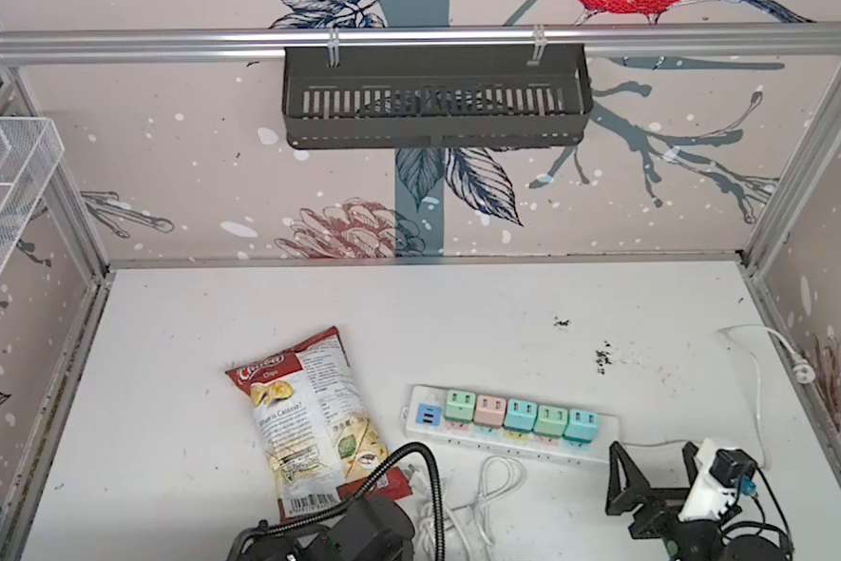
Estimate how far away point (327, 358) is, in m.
1.026
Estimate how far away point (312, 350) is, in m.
1.041
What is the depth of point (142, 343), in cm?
111.9
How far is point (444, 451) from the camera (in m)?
0.984
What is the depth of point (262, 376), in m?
0.994
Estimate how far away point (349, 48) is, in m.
0.949
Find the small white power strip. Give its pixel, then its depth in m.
(479, 320), 1.127 m
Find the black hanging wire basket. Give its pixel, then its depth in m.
(336, 97), 0.956 m
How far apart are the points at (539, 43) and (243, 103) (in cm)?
42.8
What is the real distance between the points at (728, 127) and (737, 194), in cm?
14.5
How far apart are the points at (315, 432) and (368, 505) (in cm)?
32.4
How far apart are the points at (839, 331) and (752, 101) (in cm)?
37.2
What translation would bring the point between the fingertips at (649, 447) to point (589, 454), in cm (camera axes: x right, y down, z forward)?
-2.7, 3.8, 14.9
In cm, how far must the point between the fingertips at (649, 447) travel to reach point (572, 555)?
19.2
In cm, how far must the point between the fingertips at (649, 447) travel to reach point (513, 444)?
21.0
